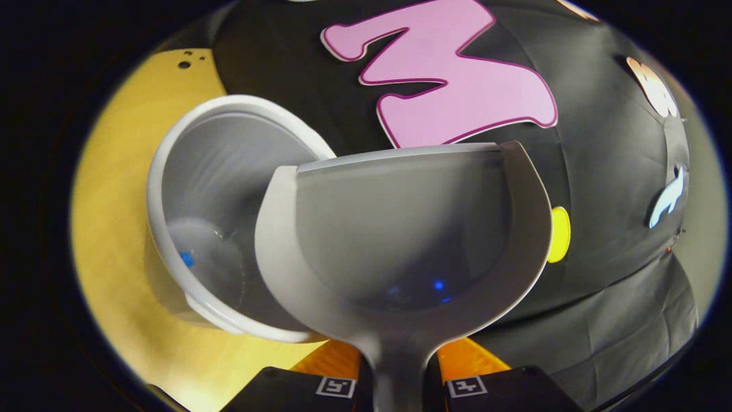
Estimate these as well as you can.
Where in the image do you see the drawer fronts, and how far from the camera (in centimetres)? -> not in view
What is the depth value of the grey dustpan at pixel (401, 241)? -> 14.3 cm
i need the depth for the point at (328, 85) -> 34.5 cm
